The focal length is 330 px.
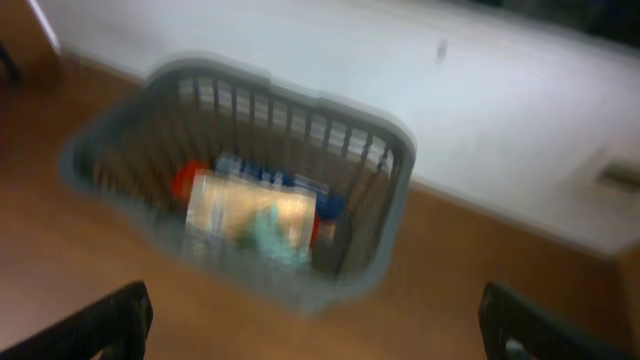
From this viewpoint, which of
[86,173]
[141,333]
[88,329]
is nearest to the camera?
[88,329]

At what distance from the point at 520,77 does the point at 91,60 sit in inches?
43.78

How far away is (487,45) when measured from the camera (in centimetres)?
53.9

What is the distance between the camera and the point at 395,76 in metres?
0.64

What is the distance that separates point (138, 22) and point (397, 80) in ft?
2.12

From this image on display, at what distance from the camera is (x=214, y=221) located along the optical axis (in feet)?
1.96

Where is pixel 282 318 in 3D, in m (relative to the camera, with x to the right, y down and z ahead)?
(-0.062, 0.250, 0.583)

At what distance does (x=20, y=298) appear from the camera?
549mm

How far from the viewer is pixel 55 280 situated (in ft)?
1.88

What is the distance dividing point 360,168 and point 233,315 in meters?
0.35

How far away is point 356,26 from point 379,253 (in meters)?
0.43

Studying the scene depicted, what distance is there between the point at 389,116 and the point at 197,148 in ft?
1.35

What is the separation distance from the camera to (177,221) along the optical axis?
0.38 metres

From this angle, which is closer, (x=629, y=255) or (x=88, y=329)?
(x=88, y=329)

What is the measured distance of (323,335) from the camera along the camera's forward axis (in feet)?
1.89

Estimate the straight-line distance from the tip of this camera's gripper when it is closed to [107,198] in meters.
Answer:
0.37

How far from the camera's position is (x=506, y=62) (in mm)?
547

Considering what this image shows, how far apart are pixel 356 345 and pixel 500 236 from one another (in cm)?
43.2

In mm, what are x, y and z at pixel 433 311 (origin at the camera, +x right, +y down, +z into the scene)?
(225, 256, 625)

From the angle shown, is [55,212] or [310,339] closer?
[310,339]

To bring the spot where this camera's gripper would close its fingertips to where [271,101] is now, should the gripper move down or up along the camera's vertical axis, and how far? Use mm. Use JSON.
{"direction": "up", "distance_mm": 168}

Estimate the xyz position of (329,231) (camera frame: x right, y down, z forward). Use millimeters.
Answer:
(24, 101, 635)

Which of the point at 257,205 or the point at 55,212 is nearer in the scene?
the point at 257,205

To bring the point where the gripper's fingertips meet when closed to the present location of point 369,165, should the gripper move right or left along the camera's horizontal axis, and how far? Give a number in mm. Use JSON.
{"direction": "right", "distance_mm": 92}

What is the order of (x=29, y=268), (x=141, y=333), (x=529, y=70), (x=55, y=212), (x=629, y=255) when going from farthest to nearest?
1. (x=629, y=255)
2. (x=55, y=212)
3. (x=29, y=268)
4. (x=529, y=70)
5. (x=141, y=333)

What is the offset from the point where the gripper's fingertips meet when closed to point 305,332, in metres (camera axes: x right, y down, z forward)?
(-0.020, 0.236, 0.479)

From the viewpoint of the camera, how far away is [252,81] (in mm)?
546
